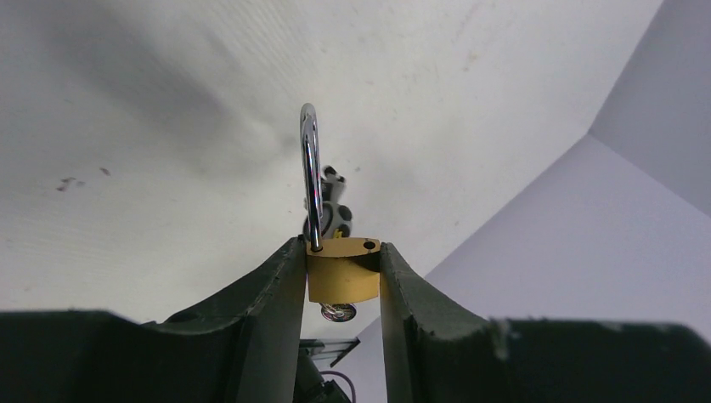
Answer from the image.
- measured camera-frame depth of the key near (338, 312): 16.6 cm
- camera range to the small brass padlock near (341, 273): 14.3 cm
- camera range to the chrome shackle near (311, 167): 13.3 cm
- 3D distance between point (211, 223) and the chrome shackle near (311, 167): 14.5 cm
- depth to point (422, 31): 24.8 cm
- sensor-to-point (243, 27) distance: 16.8 cm
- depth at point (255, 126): 21.4 cm
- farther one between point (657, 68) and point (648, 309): point (648, 309)
